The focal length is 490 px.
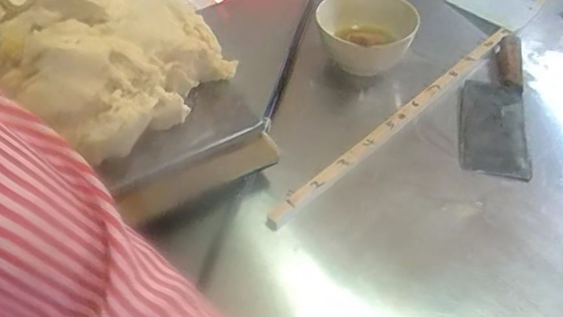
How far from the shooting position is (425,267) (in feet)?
1.800

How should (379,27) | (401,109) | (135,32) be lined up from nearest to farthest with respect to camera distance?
1. (135,32)
2. (401,109)
3. (379,27)

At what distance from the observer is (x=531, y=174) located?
62.0 centimetres

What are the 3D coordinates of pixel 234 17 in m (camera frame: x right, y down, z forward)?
(-0.099, -0.300, 1.079)

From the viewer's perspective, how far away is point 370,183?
62.0cm

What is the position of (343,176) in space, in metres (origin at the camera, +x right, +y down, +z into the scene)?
(0.079, 0.023, 0.621)

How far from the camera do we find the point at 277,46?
3.278ft

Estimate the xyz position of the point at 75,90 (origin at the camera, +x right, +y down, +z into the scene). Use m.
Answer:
(-0.180, -0.059, 0.444)

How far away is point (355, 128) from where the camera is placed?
687 millimetres

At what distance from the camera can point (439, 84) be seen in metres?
0.723

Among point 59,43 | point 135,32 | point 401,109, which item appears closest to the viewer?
point 59,43

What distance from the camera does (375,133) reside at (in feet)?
2.140

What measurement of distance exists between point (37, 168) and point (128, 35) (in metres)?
0.265

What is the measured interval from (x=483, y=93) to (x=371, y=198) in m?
0.265

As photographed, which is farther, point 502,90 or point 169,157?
point 502,90

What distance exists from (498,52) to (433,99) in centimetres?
15.8

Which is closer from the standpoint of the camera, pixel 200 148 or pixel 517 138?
pixel 200 148

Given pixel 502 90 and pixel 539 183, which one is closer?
pixel 539 183

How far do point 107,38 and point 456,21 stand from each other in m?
0.616

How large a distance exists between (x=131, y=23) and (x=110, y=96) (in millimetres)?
92

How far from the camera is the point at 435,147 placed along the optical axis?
2.172 ft

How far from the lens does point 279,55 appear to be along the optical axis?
39.51 inches
